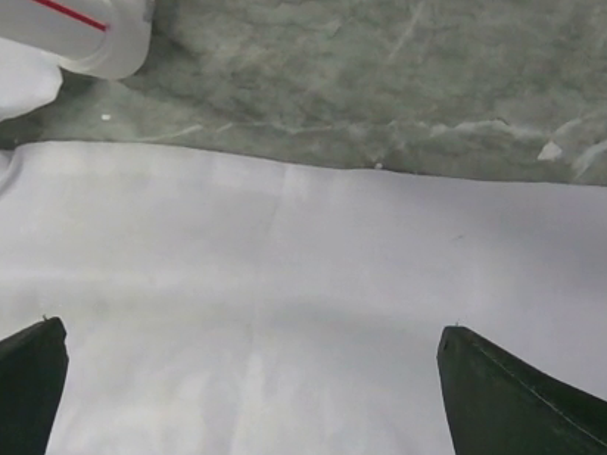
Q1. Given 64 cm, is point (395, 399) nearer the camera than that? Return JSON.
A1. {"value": true}

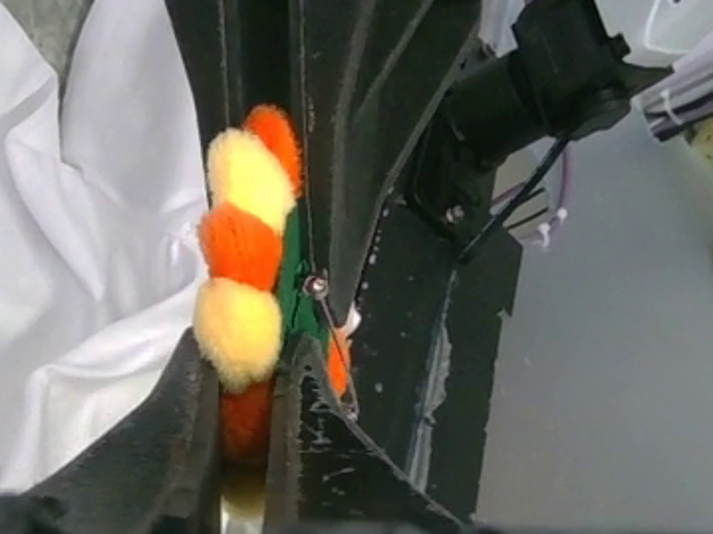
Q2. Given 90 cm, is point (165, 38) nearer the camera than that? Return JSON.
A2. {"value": true}

